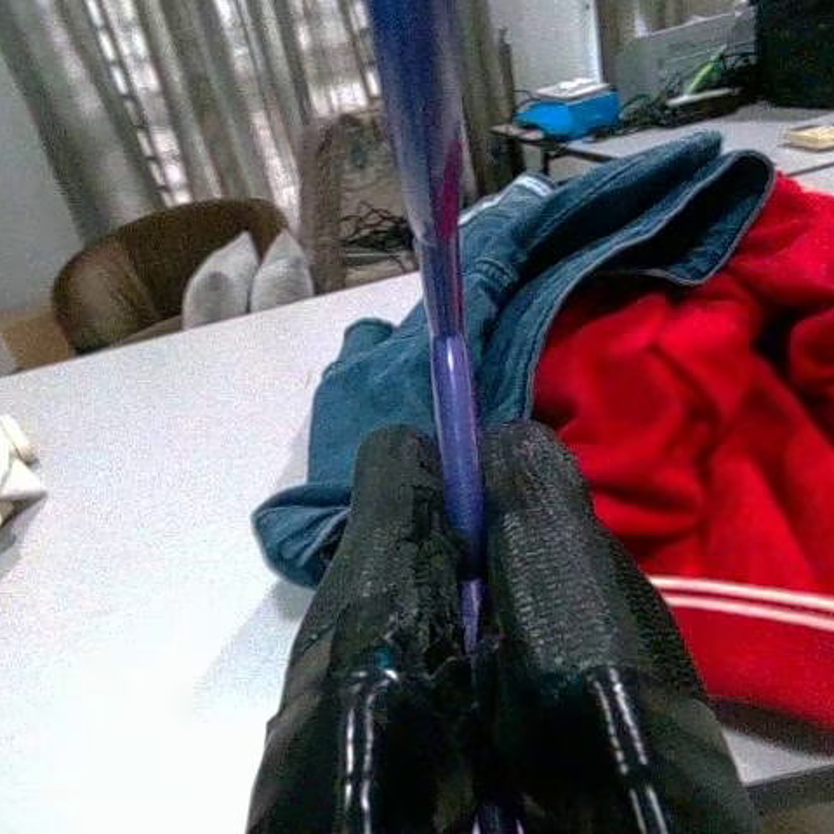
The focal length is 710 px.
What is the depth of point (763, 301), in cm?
30.2
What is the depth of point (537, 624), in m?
0.06
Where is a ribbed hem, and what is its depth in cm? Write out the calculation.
Pixel: (829, 661)
Edges: (777, 710), (801, 592)
Size in pixels = √((801 - 777)² + (710 - 592)²) = 120 px
Physical size ≈ 3.3 cm
Distance from the camera = focal length × physical size / size in pixels = 710 × 3.3 / 120 = 19.5 cm
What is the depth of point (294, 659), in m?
0.06
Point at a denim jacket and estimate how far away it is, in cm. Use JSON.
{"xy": [661, 212], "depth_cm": 31.1}
